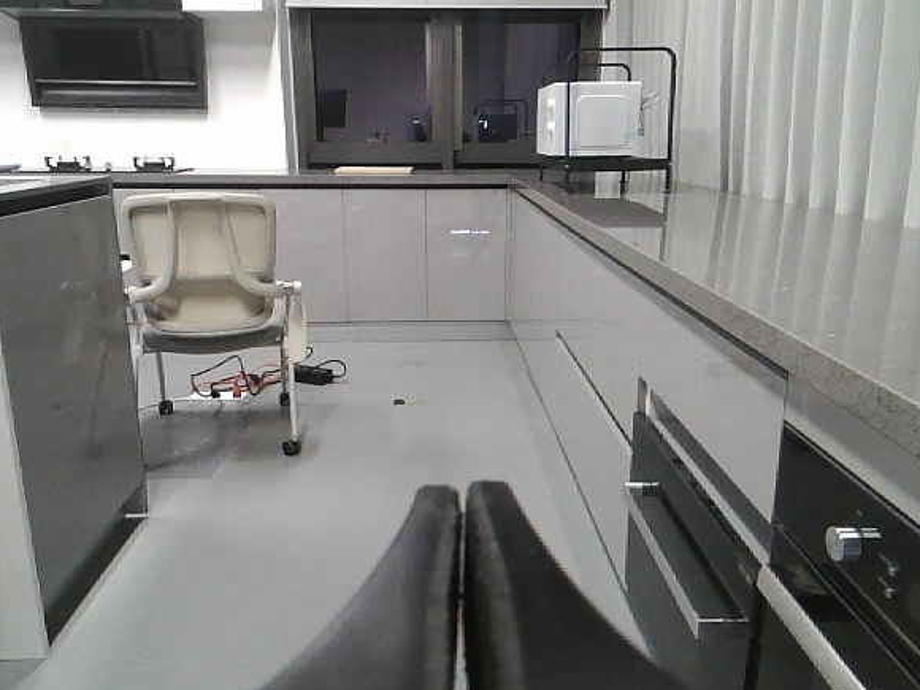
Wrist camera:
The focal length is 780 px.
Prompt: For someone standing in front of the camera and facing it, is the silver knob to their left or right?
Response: left

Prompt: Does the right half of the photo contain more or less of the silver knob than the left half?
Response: more

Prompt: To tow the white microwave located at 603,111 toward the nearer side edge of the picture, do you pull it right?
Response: yes

